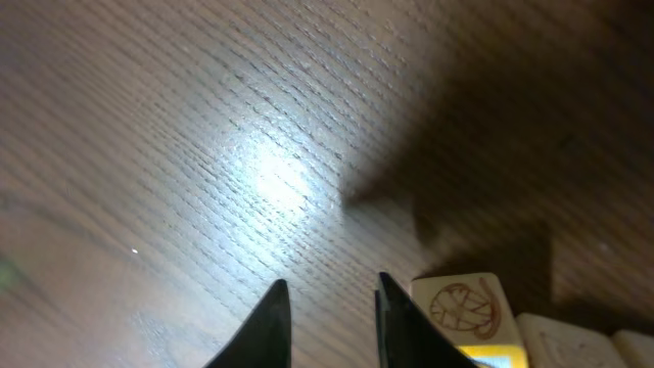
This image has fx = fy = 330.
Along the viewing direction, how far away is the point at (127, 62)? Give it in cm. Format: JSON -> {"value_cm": 11.2}
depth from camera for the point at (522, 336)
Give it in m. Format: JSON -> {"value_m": 0.108}
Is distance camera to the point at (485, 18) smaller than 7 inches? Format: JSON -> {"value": true}
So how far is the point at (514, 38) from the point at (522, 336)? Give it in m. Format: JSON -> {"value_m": 0.093}
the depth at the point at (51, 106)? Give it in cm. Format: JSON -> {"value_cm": 12.6}
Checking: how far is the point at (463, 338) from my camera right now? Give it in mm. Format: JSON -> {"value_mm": 93}
